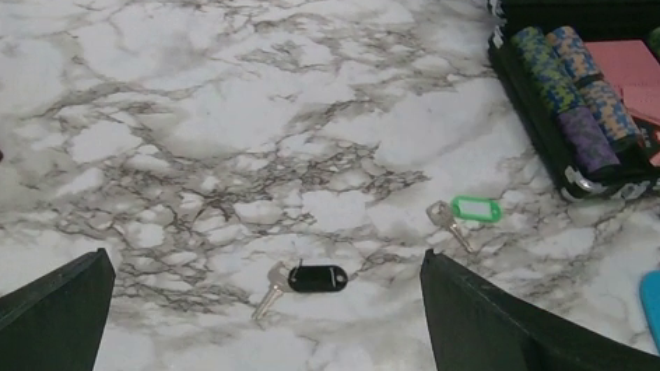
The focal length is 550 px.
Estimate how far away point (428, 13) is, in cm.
62.5
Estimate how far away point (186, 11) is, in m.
0.560
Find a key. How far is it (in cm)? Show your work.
Position in the image: (277, 275)
Opposite edges: (264, 316), (284, 266)
Apparent size = √((284 - 264)² + (316 - 266)²) = 54 px
True size ≈ 4.2 cm
Depth = focal length × true size / apparent size = 550 × 4.2 / 54 = 42.8 cm
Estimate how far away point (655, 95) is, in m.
0.576
